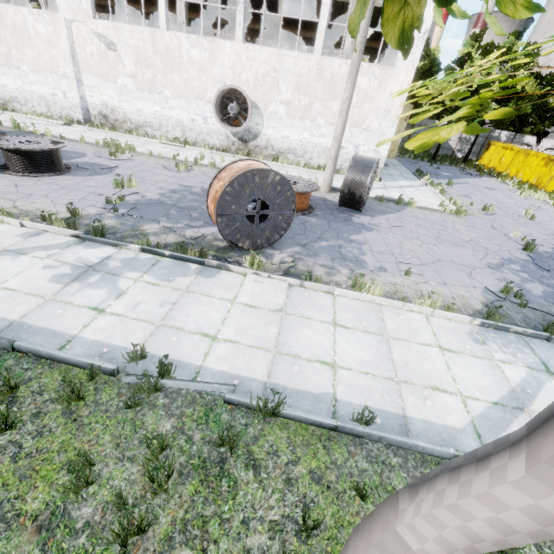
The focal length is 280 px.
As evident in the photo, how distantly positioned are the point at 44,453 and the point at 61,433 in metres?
0.21

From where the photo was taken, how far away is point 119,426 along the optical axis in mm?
3256

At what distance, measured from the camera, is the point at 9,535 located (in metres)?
2.40

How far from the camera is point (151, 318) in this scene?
4742 mm

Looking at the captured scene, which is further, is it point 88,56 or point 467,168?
point 467,168

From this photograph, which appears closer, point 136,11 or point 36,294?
point 36,294

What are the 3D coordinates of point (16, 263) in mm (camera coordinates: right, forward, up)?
(-5121, 5453, 264)

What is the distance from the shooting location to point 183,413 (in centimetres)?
349

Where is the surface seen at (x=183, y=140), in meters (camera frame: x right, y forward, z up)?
(-5.72, 17.02, 8.37)

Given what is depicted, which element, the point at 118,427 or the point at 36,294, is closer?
the point at 118,427

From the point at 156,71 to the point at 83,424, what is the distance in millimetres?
18641

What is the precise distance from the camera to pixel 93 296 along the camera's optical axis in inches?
197

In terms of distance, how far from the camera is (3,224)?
6.57m

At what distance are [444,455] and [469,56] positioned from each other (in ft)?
109

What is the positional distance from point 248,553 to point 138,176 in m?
11.9

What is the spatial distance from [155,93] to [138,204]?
1155 cm

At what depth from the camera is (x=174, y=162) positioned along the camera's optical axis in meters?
13.4

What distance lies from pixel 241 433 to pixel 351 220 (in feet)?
28.3

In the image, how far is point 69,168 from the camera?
34.2ft

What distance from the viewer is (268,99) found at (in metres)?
15.3

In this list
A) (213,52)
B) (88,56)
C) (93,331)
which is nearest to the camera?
(93,331)

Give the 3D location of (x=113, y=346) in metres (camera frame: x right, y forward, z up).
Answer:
(-2.45, 4.16, -1.05)

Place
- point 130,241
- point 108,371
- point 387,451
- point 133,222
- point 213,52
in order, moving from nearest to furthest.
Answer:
1. point 387,451
2. point 108,371
3. point 130,241
4. point 133,222
5. point 213,52
